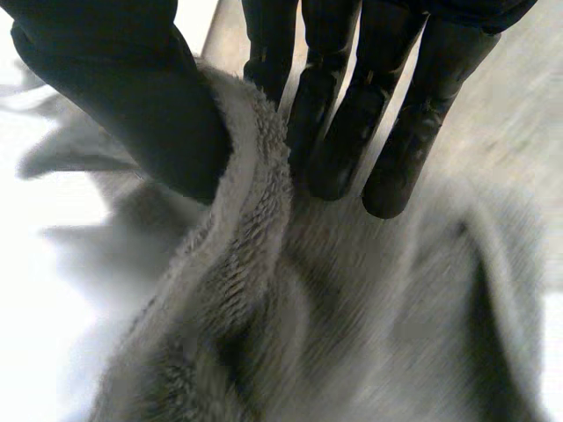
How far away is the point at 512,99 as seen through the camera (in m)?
0.519

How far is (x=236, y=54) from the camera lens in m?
0.803

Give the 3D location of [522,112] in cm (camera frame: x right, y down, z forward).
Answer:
(36.6, -14.4, 51.3)

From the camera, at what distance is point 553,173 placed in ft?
1.634

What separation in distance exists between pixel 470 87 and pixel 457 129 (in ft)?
0.221

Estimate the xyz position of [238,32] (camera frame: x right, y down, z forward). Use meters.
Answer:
(-0.091, -0.404, 0.794)

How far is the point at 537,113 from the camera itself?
1.651ft

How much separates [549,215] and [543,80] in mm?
197

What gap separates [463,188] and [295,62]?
40.8 cm

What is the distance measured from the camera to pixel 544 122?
500 millimetres

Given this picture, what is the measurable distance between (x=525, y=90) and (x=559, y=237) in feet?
0.732

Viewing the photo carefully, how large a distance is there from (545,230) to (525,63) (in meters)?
0.249

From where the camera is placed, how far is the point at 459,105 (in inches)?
21.97

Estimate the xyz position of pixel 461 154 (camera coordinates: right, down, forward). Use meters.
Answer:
(0.299, -0.088, 0.562)

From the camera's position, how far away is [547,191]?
503 mm

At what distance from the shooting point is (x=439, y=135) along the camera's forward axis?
0.579m

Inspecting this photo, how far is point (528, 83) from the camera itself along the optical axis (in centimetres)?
50.7
